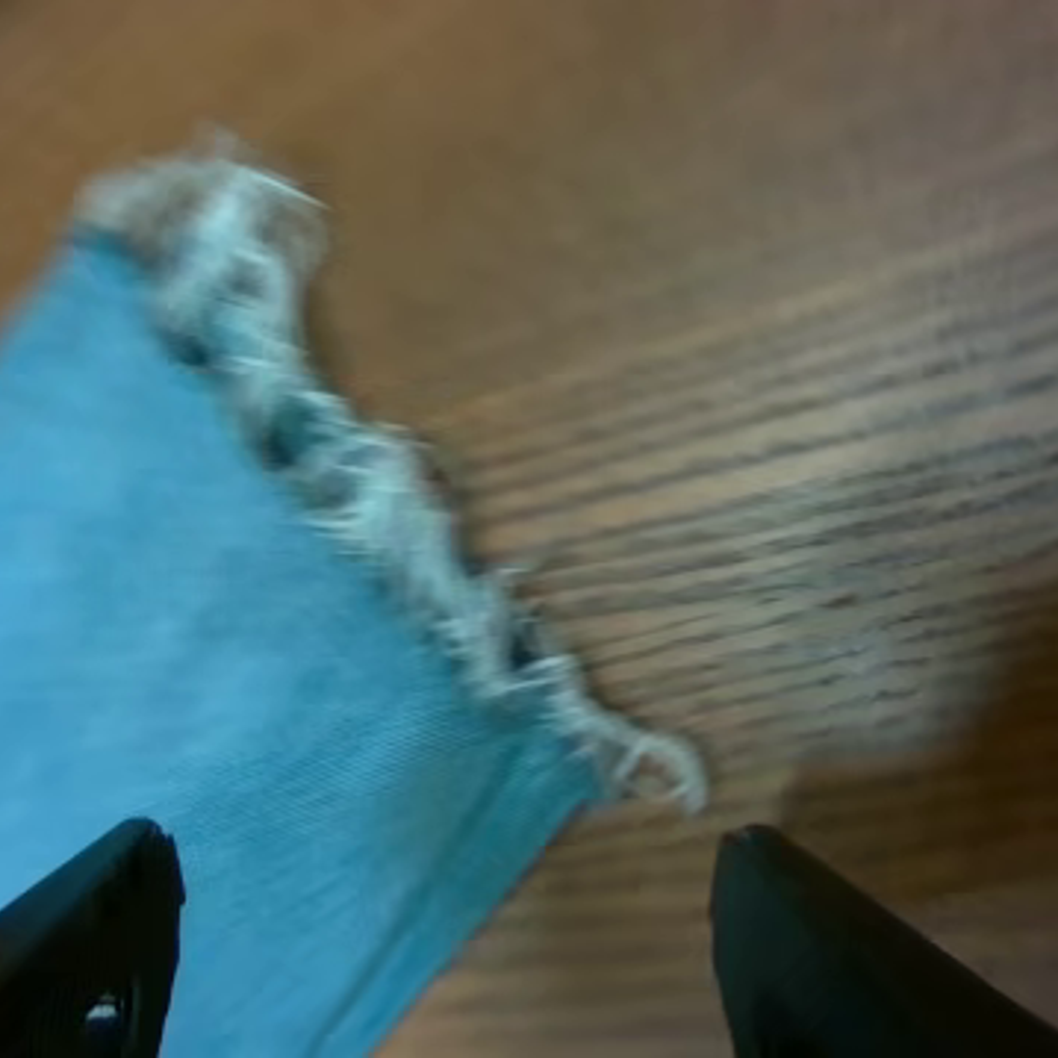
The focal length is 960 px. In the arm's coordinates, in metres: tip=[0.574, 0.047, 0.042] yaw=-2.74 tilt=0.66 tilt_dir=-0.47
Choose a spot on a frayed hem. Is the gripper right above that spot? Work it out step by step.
Frayed hem: at (363, 467)
Spot straight below the gripper: (596, 783)
Error right in the picture ≈ -0.040 m
Error up in the picture ≈ 0.049 m
Picture right, in the arm's axes = (cos(yaw), sin(yaw)) = (cos(-2.74), sin(-2.74)) = (-0.920, -0.391)
Picture up, in the arm's axes = (-sin(yaw), cos(yaw)) = (0.391, -0.920)
Move = error right × picture right + error up × picture up = -0.040 × (-0.920, -0.391) + 0.049 × (0.391, -0.920) = (0.056, -0.029) m
Target = tip + move = (0.574, 0.047) + (0.056, -0.029) = (0.630, 0.018) m
Length of the move = √(0.056² + (-0.029)²) = 0.063 m
Lined up (within 0.02 m)? 0.063 ≥ 0.02, so no
